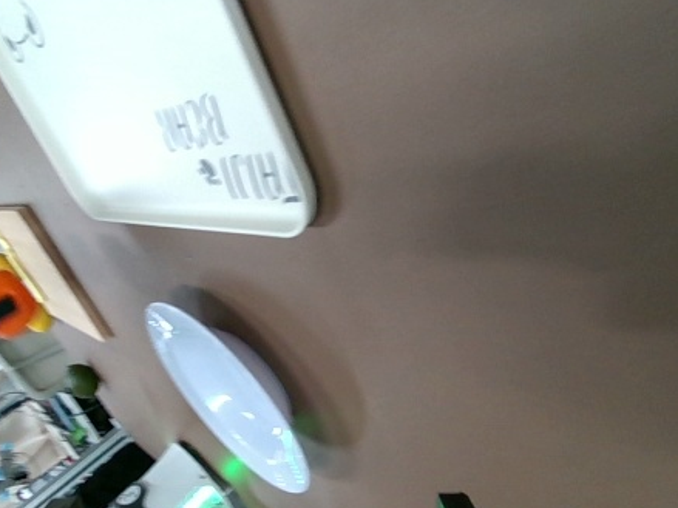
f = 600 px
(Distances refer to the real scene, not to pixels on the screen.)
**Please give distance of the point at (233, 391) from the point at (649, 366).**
42.3 centimeters

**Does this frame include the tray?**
yes

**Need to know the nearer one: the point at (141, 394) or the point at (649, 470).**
The point at (649, 470), I think.

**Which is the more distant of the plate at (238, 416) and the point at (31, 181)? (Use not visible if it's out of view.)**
The point at (31, 181) lies farther out.

